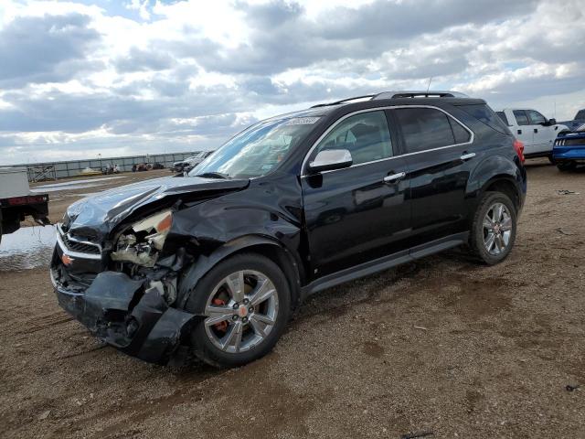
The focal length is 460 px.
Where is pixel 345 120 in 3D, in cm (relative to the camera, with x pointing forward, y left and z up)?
(399, -47, 87)

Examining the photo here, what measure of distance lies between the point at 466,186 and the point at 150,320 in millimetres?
3378

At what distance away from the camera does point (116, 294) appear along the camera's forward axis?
288 cm

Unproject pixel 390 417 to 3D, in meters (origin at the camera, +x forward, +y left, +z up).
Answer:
(2.59, -0.56, -1.12)

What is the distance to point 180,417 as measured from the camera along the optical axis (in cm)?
276

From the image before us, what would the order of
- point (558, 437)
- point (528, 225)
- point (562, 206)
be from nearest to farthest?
point (558, 437) < point (528, 225) < point (562, 206)

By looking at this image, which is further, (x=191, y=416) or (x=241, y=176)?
(x=241, y=176)

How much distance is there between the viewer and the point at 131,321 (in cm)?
286

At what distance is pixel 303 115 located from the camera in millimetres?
4168

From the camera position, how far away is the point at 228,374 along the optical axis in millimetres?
3189

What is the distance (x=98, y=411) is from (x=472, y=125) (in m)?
4.34

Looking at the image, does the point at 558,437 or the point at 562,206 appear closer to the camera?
the point at 558,437

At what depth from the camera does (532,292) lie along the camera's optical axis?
168 inches

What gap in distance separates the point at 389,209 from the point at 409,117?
100cm

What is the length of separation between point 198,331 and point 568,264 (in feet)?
13.4

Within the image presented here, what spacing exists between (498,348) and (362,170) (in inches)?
68.0

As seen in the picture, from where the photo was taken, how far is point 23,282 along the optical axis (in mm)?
6254

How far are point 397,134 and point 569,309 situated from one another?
209 centimetres

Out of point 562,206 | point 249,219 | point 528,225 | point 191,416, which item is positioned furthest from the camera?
point 562,206

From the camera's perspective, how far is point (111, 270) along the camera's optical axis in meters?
3.12

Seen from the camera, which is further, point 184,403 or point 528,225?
point 528,225

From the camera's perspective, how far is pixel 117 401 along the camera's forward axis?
9.86ft

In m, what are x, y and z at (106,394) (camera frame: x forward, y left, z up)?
(3.12, 1.27, -1.19)
